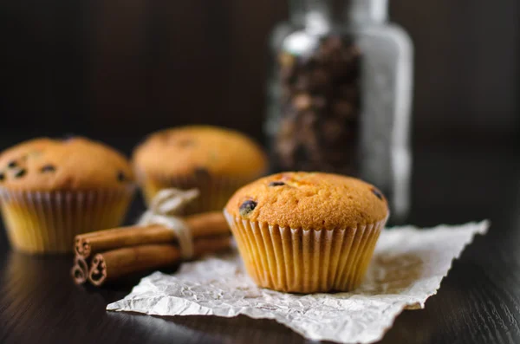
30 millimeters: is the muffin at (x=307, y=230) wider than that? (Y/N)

Y

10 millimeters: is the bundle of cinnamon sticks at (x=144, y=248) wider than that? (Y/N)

Y

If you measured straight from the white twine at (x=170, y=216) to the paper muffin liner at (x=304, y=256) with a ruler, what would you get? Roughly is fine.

90 millimeters

